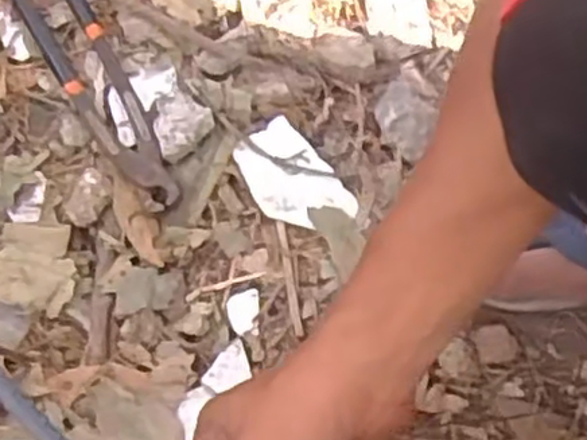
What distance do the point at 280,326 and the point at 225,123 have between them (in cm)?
13.9

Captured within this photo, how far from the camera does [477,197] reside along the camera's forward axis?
395 millimetres

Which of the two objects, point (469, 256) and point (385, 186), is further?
point (385, 186)

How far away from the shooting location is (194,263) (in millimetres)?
582

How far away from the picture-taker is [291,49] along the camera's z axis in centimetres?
59.7

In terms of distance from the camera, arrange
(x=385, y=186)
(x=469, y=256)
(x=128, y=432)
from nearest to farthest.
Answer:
(x=469, y=256), (x=128, y=432), (x=385, y=186)

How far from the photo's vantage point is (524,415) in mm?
553

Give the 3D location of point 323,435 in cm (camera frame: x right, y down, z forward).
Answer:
(1.3, 9.8, 41.4)

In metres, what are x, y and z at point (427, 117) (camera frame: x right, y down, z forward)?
(0.085, -0.066, 0.592)

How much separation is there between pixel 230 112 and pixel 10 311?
0.190 metres

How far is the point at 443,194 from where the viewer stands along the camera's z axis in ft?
1.299

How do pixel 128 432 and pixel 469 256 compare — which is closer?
pixel 469 256

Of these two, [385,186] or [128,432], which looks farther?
[385,186]

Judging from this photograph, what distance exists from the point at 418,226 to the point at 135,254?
23.1 cm

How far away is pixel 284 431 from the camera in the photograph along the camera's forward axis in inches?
16.12

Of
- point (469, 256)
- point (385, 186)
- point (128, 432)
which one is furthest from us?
point (385, 186)

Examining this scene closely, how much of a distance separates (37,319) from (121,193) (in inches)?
3.79

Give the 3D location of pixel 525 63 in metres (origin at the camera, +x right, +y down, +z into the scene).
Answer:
(0.056, -0.038, 0.223)

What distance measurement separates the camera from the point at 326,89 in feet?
1.977

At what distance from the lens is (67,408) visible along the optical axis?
0.537 metres

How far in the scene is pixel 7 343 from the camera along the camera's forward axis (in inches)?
21.48

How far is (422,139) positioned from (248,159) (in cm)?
11.2

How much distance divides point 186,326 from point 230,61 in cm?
17.8
